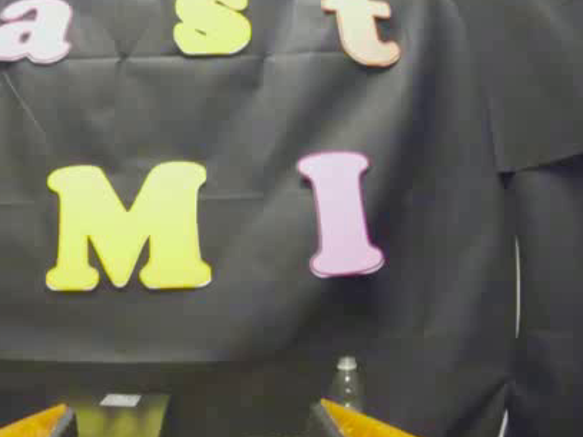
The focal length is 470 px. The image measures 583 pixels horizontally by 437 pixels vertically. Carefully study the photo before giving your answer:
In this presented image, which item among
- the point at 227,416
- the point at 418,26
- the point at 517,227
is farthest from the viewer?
the point at 418,26

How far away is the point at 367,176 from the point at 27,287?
2.608ft

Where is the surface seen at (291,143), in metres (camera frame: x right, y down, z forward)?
(0.004, -0.194, 1.051)

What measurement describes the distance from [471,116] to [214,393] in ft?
3.178

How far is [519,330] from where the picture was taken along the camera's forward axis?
3.155ft

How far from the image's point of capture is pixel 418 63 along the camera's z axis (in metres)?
1.129

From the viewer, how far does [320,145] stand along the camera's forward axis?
1059 millimetres

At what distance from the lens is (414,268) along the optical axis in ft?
3.335

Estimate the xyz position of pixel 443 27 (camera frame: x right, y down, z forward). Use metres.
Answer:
(0.474, -0.619, 1.190)

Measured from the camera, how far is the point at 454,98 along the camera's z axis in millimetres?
1123

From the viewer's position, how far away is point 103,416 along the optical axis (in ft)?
1.600

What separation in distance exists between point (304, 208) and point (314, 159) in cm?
13.1

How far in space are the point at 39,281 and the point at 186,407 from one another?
435 millimetres

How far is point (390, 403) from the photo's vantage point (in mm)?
923

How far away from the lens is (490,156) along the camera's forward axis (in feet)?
3.555

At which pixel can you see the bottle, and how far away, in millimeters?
(347, 381), 721 millimeters

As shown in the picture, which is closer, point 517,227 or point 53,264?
point 53,264

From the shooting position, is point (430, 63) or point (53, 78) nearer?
point (53, 78)
